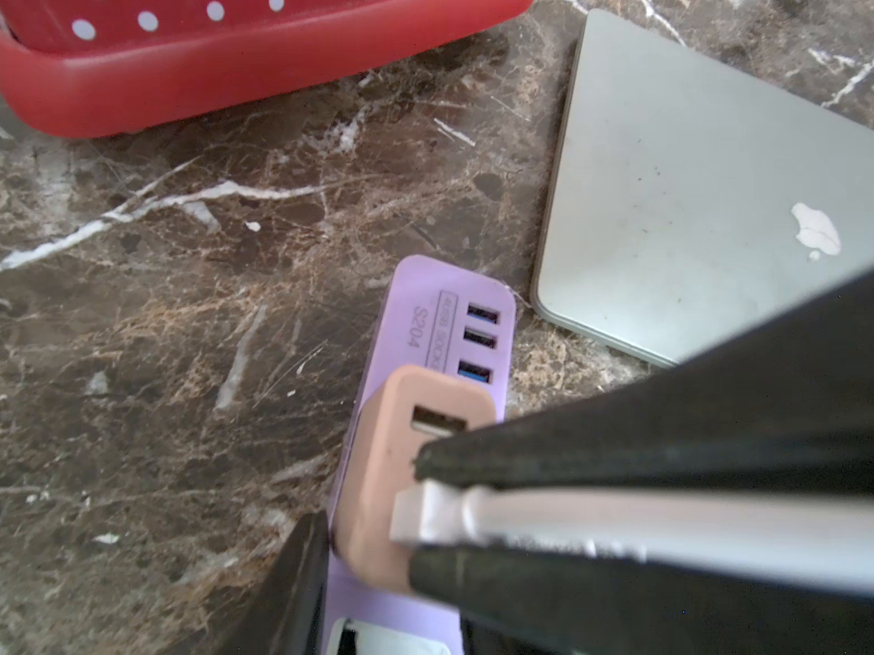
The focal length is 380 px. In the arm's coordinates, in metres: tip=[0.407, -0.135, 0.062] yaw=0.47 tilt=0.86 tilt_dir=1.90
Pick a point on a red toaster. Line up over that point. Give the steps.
Red toaster: pixel (204, 55)
Spot straight below the gripper: (390, 531)
Error right in the image ≈ -0.073 m
Error up in the image ≈ 0.157 m
Image right, in the arm's axes = (cos(yaw), sin(yaw)) = (cos(0.47), sin(0.47)) = (0.892, 0.453)
Image up, in the arm's axes = (-sin(yaw), cos(yaw)) = (-0.453, 0.892)
Move = error right * image right + error up * image up = -0.073 * (0.892, 0.453) + 0.157 * (-0.453, 0.892) = (-0.136, 0.107) m
New position = tip + move = (0.407, -0.135) + (-0.136, 0.107) = (0.271, -0.028) m
Distance to move = sqrt((-0.136)^2 + 0.107^2) = 0.173 m
Already lined up (within 0.02 m)? 0.173 >= 0.02, so no
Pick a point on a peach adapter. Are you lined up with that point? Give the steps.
Peach adapter: pixel (381, 447)
Spot straight below the gripper: (390, 531)
Error right in the image ≈ -0.006 m
Error up in the image ≈ 0.017 m
Image right, in the arm's axes = (cos(yaw), sin(yaw)) = (cos(0.47), sin(0.47)) = (0.892, 0.453)
Image up, in the arm's axes = (-sin(yaw), cos(yaw)) = (-0.453, 0.892)
Move = error right * image right + error up * image up = -0.006 * (0.892, 0.453) + 0.017 * (-0.453, 0.892) = (-0.013, 0.012) m
New position = tip + move = (0.407, -0.135) + (-0.013, 0.012) = (0.394, -0.123) m
Distance to move = sqrt((-0.013)^2 + 0.012^2) = 0.018 m
Lined up (within 0.02 m)? 0.018 < 0.02, so yes
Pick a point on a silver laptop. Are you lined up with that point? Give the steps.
Silver laptop: pixel (703, 182)
Spot straight below the gripper: (390, 531)
Error right in the image ≈ 0.181 m
Error up in the image ≈ 0.154 m
Image right, in the arm's axes = (cos(yaw), sin(yaw)) = (cos(0.47), sin(0.47)) = (0.892, 0.453)
Image up, in the arm's axes = (-sin(yaw), cos(yaw)) = (-0.453, 0.892)
Move = error right * image right + error up * image up = 0.181 * (0.892, 0.453) + 0.154 * (-0.453, 0.892) = (0.092, 0.219) m
New position = tip + move = (0.407, -0.135) + (0.092, 0.219) = (0.499, 0.084) m
Distance to move = sqrt(0.092^2 + 0.219^2) = 0.238 m
Lined up (within 0.02 m)? 0.238 >= 0.02, so no
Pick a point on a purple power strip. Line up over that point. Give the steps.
Purple power strip: pixel (418, 284)
Spot straight below the gripper: (390, 531)
Error right in the image ≈ 0.014 m
Error up in the image ≈ 0.074 m
Image right, in the arm's axes = (cos(yaw), sin(yaw)) = (cos(0.47), sin(0.47)) = (0.892, 0.453)
Image up, in the arm's axes = (-sin(yaw), cos(yaw)) = (-0.453, 0.892)
Move = error right * image right + error up * image up = 0.014 * (0.892, 0.453) + 0.074 * (-0.453, 0.892) = (-0.021, 0.072) m
New position = tip + move = (0.407, -0.135) + (-0.021, 0.072) = (0.386, -0.063) m
Distance to move = sqrt((-0.021)^2 + 0.072^2) = 0.075 m
Already lined up (within 0.02 m)? 0.075 >= 0.02, so no
